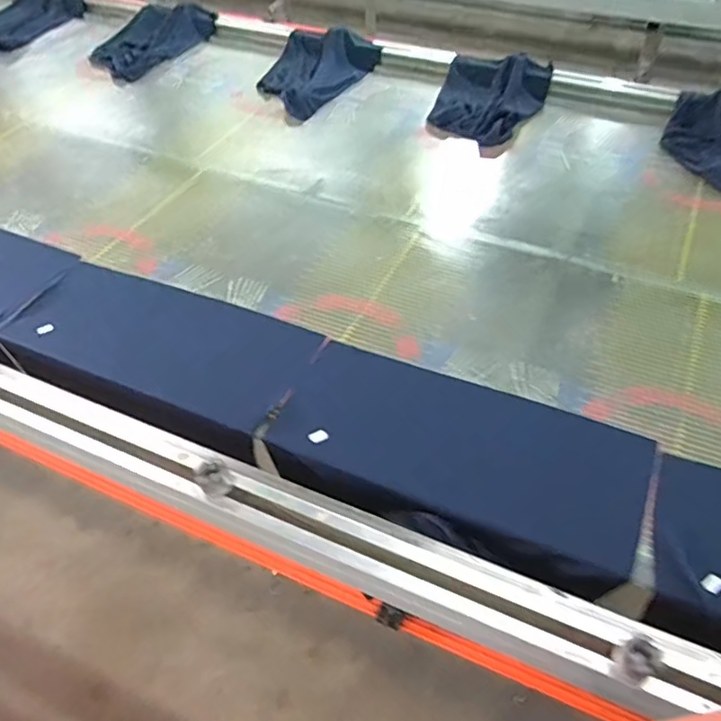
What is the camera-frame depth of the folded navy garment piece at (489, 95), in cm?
135.0
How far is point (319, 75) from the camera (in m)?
1.43
